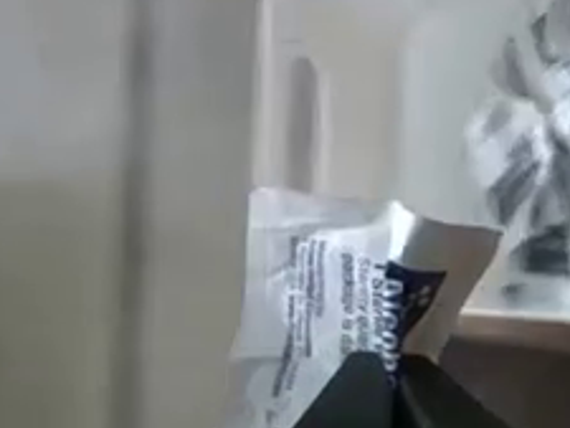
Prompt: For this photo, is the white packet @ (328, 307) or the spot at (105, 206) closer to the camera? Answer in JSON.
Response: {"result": "white packet @ (328, 307)"}

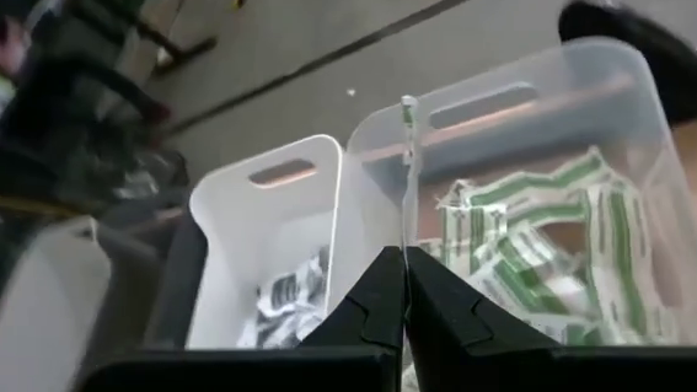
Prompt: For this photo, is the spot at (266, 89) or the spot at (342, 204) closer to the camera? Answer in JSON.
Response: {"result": "spot at (342, 204)"}

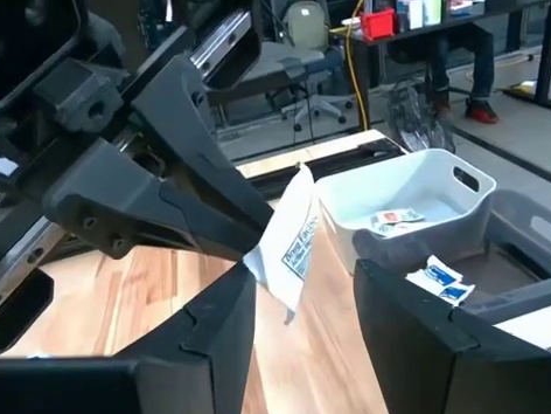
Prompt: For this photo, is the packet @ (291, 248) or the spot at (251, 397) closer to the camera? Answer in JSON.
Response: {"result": "packet @ (291, 248)"}

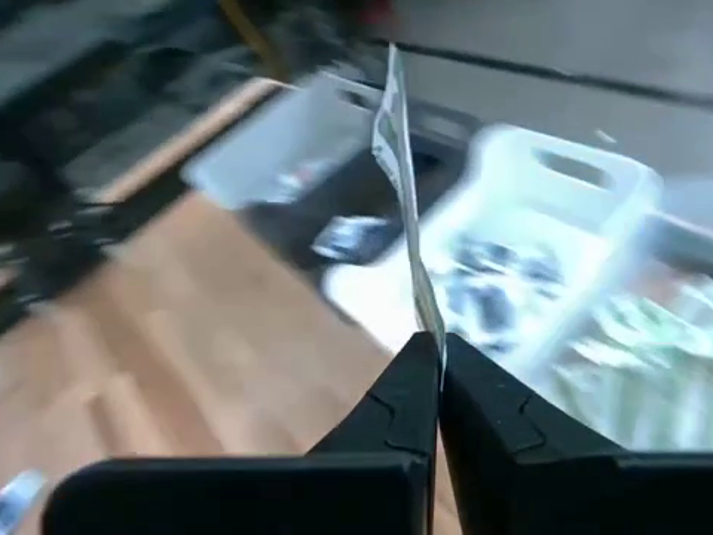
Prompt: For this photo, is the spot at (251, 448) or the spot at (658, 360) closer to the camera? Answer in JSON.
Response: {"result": "spot at (658, 360)"}

